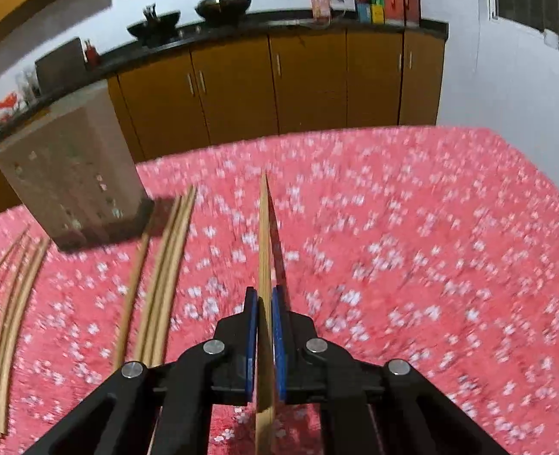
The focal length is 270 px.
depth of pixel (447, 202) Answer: 24.0 cm.
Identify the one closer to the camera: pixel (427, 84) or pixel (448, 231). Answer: Pixel (448, 231).
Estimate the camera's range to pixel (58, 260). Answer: 21.8 cm.
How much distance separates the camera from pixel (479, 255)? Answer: 18.7 cm.
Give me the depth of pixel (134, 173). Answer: 23.1 cm.
